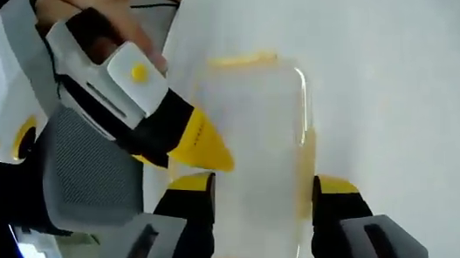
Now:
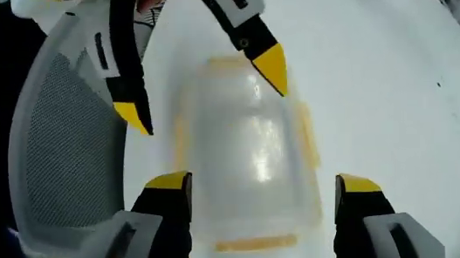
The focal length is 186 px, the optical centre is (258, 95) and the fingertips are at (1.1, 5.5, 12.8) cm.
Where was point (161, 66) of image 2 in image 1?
[183, 54]
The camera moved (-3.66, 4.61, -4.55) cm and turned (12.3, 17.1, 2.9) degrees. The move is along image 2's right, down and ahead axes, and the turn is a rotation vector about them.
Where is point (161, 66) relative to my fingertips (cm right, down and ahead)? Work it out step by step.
Same point in image 1: (183, 54)
Lens distortion: too large to triangulate
Depth: about 27.9 cm
Right of the camera: about -16.5 cm
Down from the camera: about -4.9 cm
From the fingertips = (right, down, depth) - fingertips = (-16.5, -4.9, 27.9) - (1.1, 5.5, 12.8) = (-17.6, -10.4, 15.1) cm
Between the fingers? no
